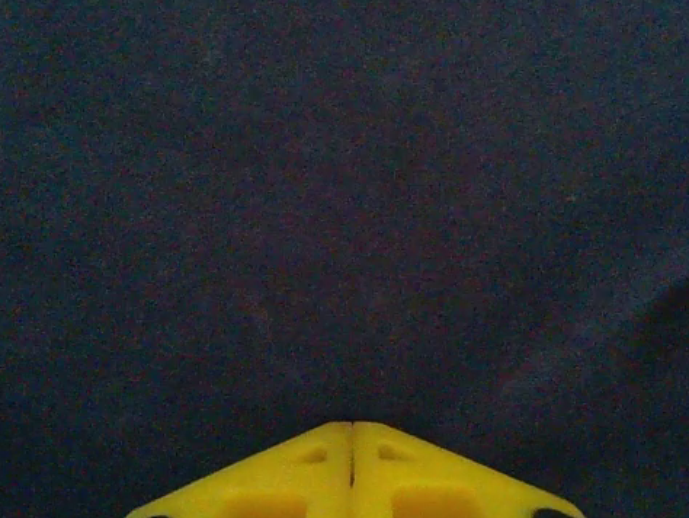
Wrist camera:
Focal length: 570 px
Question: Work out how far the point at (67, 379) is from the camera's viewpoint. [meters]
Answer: 0.095

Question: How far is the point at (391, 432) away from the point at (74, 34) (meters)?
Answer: 0.077

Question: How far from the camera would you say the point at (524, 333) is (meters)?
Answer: 0.092

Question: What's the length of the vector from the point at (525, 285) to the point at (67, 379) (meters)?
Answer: 0.077

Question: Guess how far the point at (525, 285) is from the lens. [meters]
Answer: 0.091

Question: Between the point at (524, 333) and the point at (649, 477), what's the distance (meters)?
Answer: 0.032

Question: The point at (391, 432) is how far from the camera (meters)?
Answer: 0.086

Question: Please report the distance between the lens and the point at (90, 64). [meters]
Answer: 0.087

